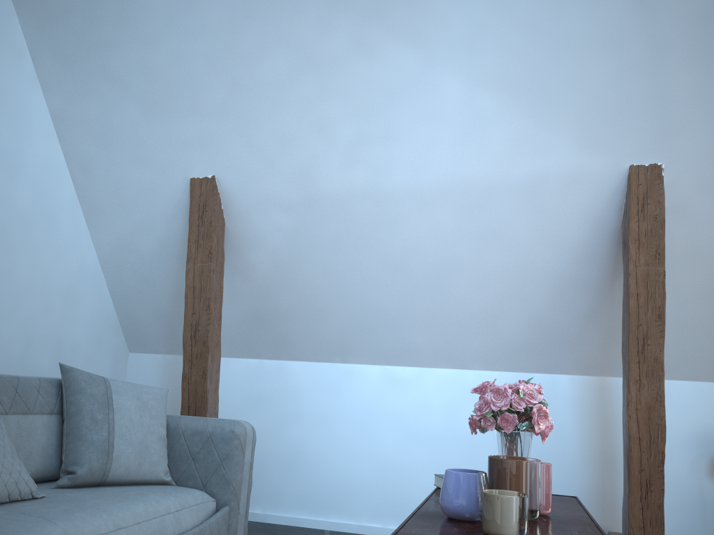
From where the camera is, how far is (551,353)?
3393 millimetres

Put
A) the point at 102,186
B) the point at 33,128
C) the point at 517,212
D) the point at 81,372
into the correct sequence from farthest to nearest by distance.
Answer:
1. the point at 102,186
2. the point at 33,128
3. the point at 517,212
4. the point at 81,372

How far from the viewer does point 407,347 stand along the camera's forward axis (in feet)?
11.8

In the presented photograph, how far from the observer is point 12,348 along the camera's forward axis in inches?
124

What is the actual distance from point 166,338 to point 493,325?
2059 mm

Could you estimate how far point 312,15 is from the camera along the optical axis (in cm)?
283

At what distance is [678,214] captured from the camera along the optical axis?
2.89 meters

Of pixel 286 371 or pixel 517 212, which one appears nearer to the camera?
pixel 517 212

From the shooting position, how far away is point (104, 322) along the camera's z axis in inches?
152

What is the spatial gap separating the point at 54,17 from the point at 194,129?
2.86ft

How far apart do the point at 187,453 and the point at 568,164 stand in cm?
219

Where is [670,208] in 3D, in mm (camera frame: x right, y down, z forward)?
(1460, -275, 2881)

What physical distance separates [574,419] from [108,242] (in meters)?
2.87

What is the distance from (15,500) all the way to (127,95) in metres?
2.06

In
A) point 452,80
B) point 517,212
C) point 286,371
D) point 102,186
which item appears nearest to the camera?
point 452,80

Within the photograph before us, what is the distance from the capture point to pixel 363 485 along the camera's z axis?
140 inches

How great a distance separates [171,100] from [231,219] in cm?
70

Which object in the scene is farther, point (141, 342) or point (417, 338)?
point (141, 342)

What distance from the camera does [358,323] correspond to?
3.59 m

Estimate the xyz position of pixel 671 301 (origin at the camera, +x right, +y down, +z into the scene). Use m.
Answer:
(1.57, 0.17, 3.10)

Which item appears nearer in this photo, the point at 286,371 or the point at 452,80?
the point at 452,80

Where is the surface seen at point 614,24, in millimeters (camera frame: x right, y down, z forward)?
(1073, -1012, 2576)

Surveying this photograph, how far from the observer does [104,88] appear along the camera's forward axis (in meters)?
3.23
